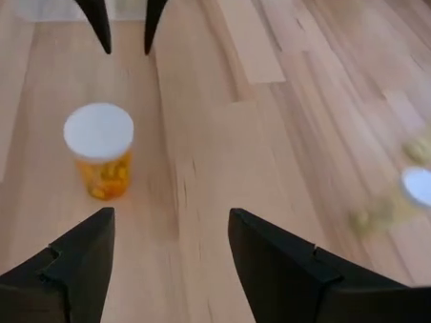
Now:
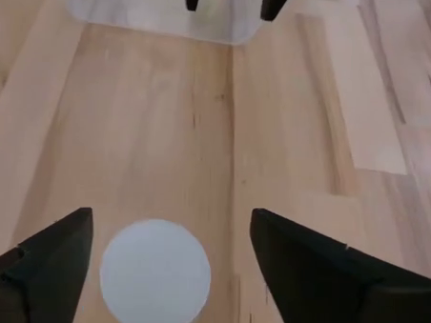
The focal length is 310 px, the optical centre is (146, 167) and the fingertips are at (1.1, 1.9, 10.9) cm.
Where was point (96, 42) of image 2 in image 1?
[46, 35]
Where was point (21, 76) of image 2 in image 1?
out of view
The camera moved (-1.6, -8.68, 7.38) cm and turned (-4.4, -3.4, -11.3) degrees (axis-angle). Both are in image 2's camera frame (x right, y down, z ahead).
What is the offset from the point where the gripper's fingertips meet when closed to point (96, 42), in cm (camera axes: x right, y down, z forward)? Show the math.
Match in image 1: (46, 35)
Lens distortion: small
Corrected for the turn = (46, 35) rotated by (4.4, 3.4, 11.3) degrees = (93, -8)
Disparity in y = -8 - 42 = -50 px
Pixels from centre = -8 - 167 = -175 px
Depth = (focal length × move down - pixels from centre × move ahead) / disparity = (310 × (-8.68) - (-175) × 7.38) / (-50) = (-2690.8 - (-1291.5)) / (-50) = -1399.3 / (-50) = 28.0 cm
Right of the camera = (x - centre x) × depth / focal length = (96 - 146) × 28.0 / 310 = -4.5 cm
Down from the camera = (y - centre y) × depth / focal length = (42 - 167) × 28.0 / 310 = -11.3 cm
Offset = (right, down, depth) - fingertips = (-4.5, -11.3, 28.0) - (1.1, 1.9, 10.9) = (-5.6, -13.2, 17.1) cm
Between the fingers? no
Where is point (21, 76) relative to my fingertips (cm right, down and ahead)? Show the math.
Match in image 1: out of view, so can't triangulate
Estimated depth ≈ 25.0 cm
Right of the camera = (x - centre x) × depth / focal length = (21 - 146) × 25.0 / 310 = -10.1 cm
Down from the camera = (y - centre y) × depth / focal length = (76 - 167) × 25.0 / 310 = -7.3 cm
Offset = (right, down, depth) - fingertips = (-10.1, -7.3, 25.0) - (1.1, 1.9, 10.9) = (-11.2, -9.2, 14.1) cm
Between the fingers? no
